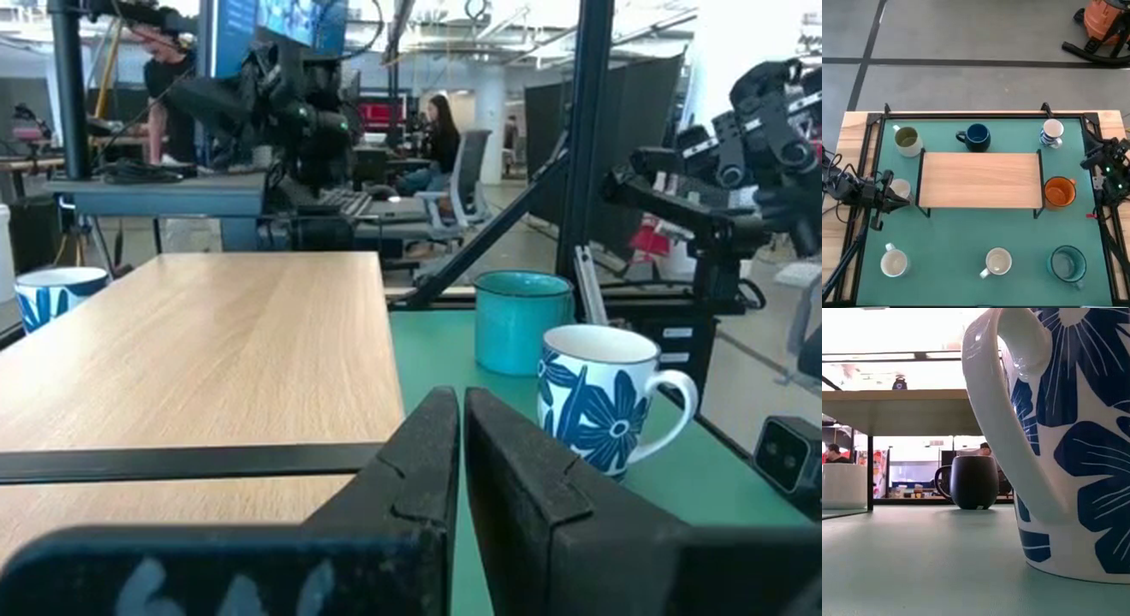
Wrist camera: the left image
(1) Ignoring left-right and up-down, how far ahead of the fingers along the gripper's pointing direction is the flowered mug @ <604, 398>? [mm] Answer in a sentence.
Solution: The remaining forward travel before the fingers are even with the flowered mug @ <604, 398> is 240 millimeters.
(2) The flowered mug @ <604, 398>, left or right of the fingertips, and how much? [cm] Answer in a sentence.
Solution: Lining my fingers up with the flowered mug @ <604, 398> takes a sideways move of 12.1 centimeters to the right.
